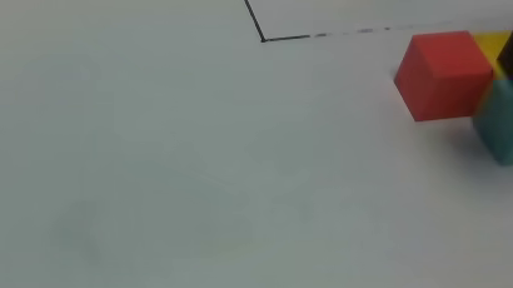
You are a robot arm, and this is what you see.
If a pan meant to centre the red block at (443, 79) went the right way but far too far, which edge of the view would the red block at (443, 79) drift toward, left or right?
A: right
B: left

B

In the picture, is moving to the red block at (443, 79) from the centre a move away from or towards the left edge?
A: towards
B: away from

B

